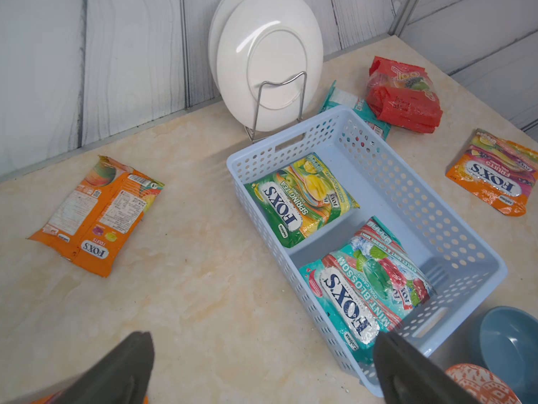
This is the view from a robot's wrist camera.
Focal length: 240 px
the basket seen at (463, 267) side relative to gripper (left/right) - right
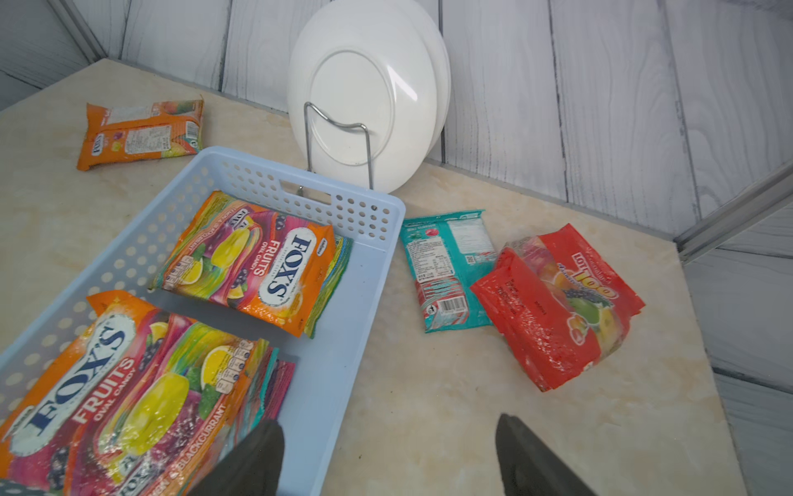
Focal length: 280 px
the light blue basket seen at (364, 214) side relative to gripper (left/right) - left
